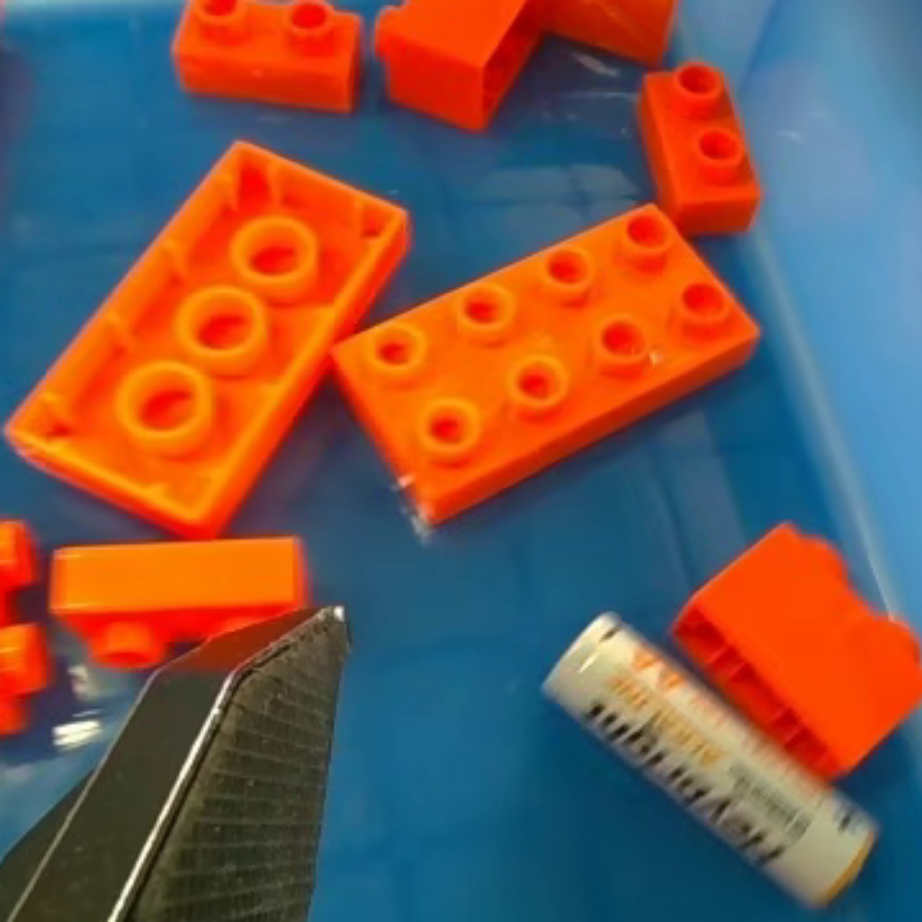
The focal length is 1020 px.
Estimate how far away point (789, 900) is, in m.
0.141
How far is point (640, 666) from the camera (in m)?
0.137
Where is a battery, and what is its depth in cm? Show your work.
Location: (712, 758)
Edges: (569, 647), (853, 875)
Span in pixels = √((853 − 569)² + (875 − 647)²) = 364 px
Physical span ≈ 4.9 cm
Depth = focal length × physical span ÷ span in pixels = 1020 × 4.9 ÷ 364 = 13.7 cm
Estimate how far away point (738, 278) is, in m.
0.181
